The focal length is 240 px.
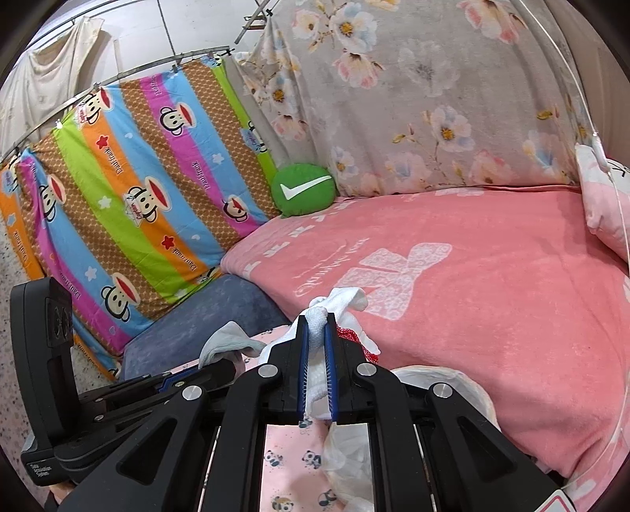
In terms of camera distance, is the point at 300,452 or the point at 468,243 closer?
the point at 300,452

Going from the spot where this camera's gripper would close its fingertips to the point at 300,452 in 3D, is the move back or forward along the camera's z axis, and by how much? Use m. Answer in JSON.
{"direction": "forward", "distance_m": 0.168}

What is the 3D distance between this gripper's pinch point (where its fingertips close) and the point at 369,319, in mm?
345

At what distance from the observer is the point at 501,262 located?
403 mm

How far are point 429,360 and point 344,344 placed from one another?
310 mm

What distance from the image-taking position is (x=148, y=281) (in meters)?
0.93

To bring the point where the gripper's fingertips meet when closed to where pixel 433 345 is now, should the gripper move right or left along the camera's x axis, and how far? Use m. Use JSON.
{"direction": "right", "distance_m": 0.184}

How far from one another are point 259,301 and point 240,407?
0.87 metres

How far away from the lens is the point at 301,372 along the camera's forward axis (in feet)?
0.27

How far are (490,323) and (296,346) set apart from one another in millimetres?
368

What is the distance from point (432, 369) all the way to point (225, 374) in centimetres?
31.0

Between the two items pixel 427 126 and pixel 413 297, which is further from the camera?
pixel 427 126

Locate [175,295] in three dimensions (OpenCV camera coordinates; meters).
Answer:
(-0.682, 0.144, 1.037)

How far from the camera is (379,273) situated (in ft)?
1.85

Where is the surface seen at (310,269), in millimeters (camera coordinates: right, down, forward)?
(-16, 13, 718)

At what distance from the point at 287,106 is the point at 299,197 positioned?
0.49m

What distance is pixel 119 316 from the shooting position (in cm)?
83.6

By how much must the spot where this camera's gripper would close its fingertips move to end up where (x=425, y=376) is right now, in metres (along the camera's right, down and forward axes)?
(0.173, 0.141, 0.206)

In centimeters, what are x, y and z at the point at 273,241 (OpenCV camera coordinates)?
(-19.6, -10.8, 109.3)

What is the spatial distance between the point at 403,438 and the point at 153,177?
1.19 meters

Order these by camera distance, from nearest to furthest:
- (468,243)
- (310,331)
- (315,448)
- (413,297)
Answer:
(310,331) → (315,448) → (413,297) → (468,243)

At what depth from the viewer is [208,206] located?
1.07m

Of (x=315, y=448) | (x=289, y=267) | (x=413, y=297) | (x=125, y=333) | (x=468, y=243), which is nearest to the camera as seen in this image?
(x=315, y=448)

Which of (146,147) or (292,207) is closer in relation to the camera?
(146,147)

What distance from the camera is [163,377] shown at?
0.15 meters

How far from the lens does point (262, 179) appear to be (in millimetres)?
1270

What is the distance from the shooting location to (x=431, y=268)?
1.641 ft
